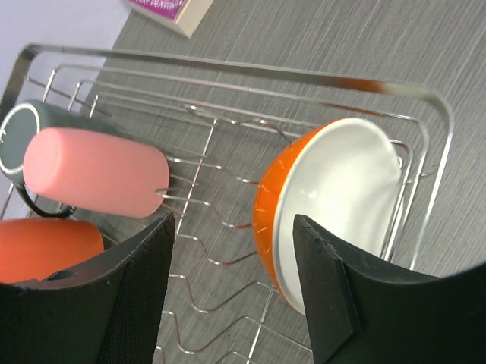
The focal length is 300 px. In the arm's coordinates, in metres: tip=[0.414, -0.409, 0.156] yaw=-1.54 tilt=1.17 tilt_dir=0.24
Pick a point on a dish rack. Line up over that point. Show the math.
Dish rack: pixel (226, 117)
Spot straight below the gripper: (304, 236)
Error right in the image ≈ -0.076 m
Error up in the image ≈ 0.131 m
Image right, in the arm's axes = (cos(yaw), sin(yaw)) = (cos(-1.54), sin(-1.54)) = (0.031, -1.000)
Image up, in the arm's axes = (-sin(yaw), cos(yaw)) = (1.000, 0.031)
Move = error right × image right + error up × image up = -0.076 × (0.031, -1.000) + 0.131 × (1.000, 0.031) = (0.129, 0.080) m
Target = tip + move = (0.414, -0.409) + (0.129, 0.080) = (0.543, -0.329) m
Distance to move = √(0.129² + 0.080²) = 0.152 m
Already lined up (within 0.02 m)? 0.152 ≥ 0.02, so no
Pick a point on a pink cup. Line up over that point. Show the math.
Pink cup: pixel (107, 174)
Spot straight below the gripper: (304, 236)
Error right in the image ≈ -0.120 m
Error up in the image ≈ 0.045 m
Image right, in the arm's axes = (cos(yaw), sin(yaw)) = (cos(-1.54), sin(-1.54)) = (0.031, -1.000)
Image up, in the arm's axes = (-sin(yaw), cos(yaw)) = (1.000, 0.031)
Move = error right × image right + error up × image up = -0.120 × (0.031, -1.000) + 0.045 × (1.000, 0.031) = (0.041, 0.121) m
Target = tip + move = (0.414, -0.409) + (0.041, 0.121) = (0.455, -0.288) m
Distance to move = √(0.041² + 0.121²) = 0.128 m
Already lined up (within 0.02 m)? 0.128 ≥ 0.02, so no
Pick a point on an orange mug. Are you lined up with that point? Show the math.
Orange mug: pixel (38, 246)
Spot straight below the gripper: (304, 236)
Error right in the image ≈ -0.206 m
Error up in the image ≈ -0.008 m
Image right, in the arm's axes = (cos(yaw), sin(yaw)) = (cos(-1.54), sin(-1.54)) = (0.031, -1.000)
Image up, in the arm's axes = (-sin(yaw), cos(yaw)) = (1.000, 0.031)
Move = error right × image right + error up × image up = -0.206 × (0.031, -1.000) + (-0.008) × (1.000, 0.031) = (-0.014, 0.206) m
Target = tip + move = (0.414, -0.409) + (-0.014, 0.206) = (0.400, -0.203) m
Distance to move = √((-0.014)² + 0.206²) = 0.206 m
Lined up (within 0.02 m)? 0.206 ≥ 0.02, so no
